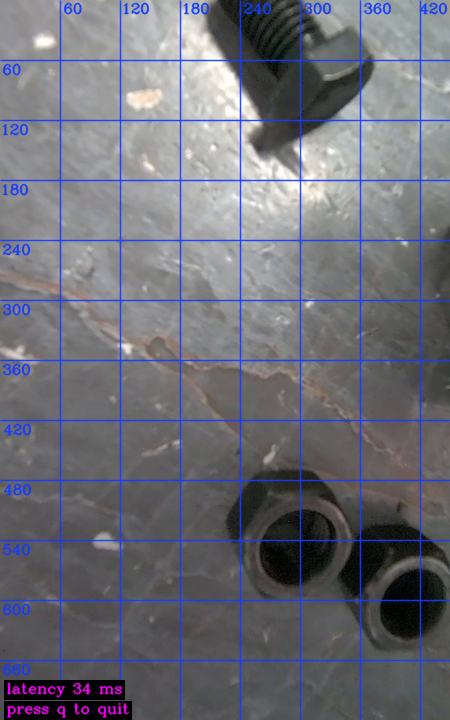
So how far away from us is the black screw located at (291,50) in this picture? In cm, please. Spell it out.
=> Seven centimetres
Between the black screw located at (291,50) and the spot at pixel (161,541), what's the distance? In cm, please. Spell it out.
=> Ten centimetres
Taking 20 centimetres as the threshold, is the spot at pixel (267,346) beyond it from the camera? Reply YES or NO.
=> NO
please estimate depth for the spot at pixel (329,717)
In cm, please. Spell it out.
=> Ten centimetres
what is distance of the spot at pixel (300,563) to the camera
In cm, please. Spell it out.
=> Nine centimetres
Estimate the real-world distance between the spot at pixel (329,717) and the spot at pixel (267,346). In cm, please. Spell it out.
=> Nine centimetres
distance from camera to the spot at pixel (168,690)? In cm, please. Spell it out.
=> Nine centimetres
